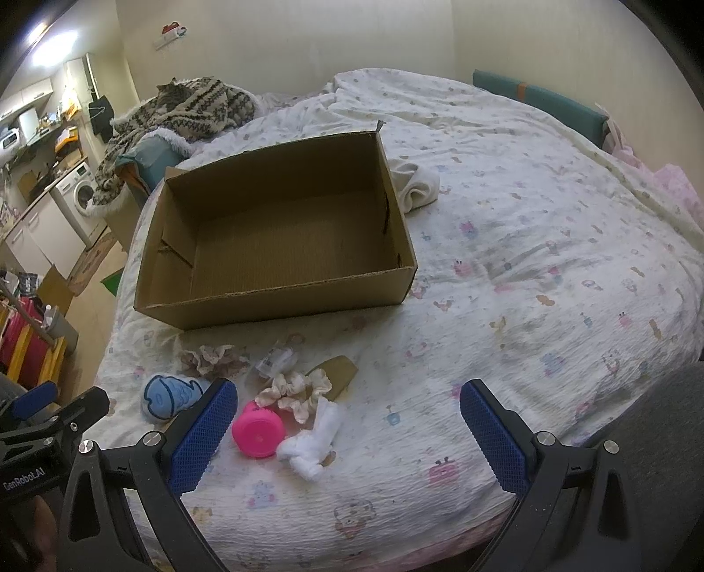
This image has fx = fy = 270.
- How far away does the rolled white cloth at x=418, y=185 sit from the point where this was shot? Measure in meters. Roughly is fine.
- About 0.35 m.
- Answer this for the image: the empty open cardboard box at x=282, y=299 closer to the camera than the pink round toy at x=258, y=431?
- No.
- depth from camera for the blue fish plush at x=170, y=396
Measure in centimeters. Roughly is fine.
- About 19 cm.
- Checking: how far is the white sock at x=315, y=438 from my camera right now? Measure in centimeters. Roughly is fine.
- About 18 cm.
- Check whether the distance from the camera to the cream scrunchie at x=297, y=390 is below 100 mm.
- No.
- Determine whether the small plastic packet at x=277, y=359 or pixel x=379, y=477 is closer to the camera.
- Pixel x=379, y=477.
